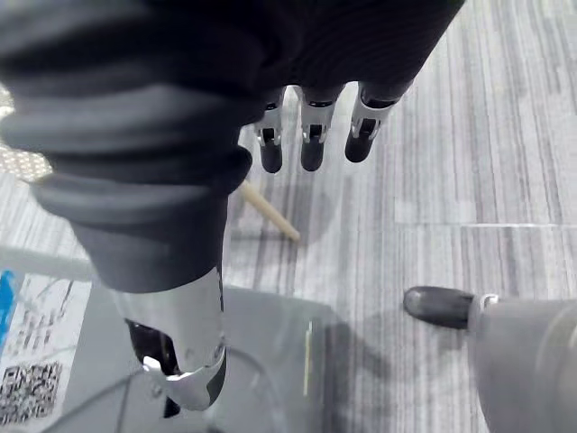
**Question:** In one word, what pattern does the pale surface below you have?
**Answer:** Striped

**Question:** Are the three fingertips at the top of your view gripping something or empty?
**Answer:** The three fingertips at the top are empty.

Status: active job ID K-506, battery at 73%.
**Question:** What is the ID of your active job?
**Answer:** My active job ID is K-506.

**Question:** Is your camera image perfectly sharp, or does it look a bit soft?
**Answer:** The image looks a bit soft, with fine details blurred.

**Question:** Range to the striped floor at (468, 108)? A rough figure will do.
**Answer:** Relative to the camera, the striped floor at (468, 108) sits at a depth of 23 in.

